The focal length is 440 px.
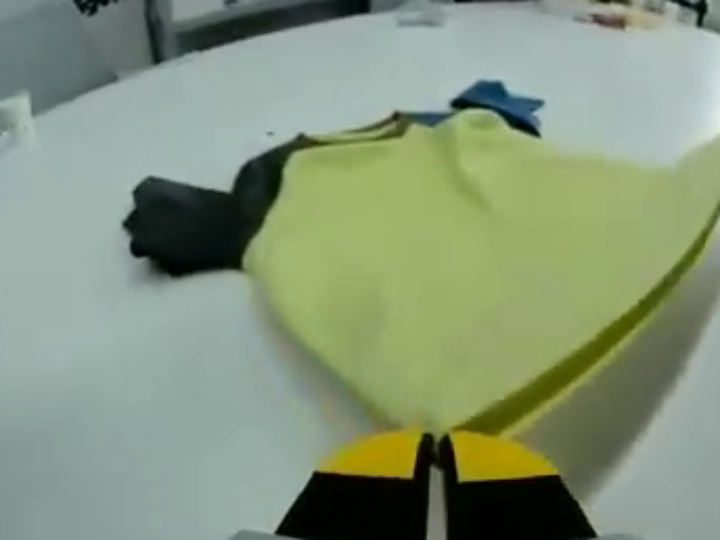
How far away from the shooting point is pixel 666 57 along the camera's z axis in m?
0.774

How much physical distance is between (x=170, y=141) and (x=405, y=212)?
1.188 feet

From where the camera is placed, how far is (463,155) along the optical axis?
1.254 feet

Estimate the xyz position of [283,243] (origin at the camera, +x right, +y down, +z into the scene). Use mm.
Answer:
(-57, -19, 329)

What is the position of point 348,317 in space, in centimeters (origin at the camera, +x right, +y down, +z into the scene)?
(-0.7, 2.7, 25.7)

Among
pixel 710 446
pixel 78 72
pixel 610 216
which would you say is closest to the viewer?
pixel 710 446

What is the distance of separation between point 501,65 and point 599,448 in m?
0.664

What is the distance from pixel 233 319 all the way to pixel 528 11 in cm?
132.8

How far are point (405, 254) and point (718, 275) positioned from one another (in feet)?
0.831

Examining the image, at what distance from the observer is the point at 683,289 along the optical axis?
0.867 feet

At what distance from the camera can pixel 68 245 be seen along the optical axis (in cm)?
37.1

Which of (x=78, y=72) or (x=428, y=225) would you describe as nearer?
(x=428, y=225)

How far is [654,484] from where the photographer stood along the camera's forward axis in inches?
6.74

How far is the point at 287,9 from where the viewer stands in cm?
235.8

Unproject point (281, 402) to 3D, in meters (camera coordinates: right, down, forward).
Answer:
(-0.046, 0.074, 0.241)

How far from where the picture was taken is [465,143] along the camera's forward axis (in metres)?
0.402

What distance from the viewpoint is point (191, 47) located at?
216.7 centimetres

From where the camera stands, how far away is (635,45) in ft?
2.799

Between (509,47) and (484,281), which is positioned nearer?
(484,281)

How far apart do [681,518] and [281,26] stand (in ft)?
9.328

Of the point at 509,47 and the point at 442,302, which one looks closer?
the point at 442,302

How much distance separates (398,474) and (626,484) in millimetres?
163

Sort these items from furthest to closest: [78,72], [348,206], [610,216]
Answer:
[78,72], [348,206], [610,216]
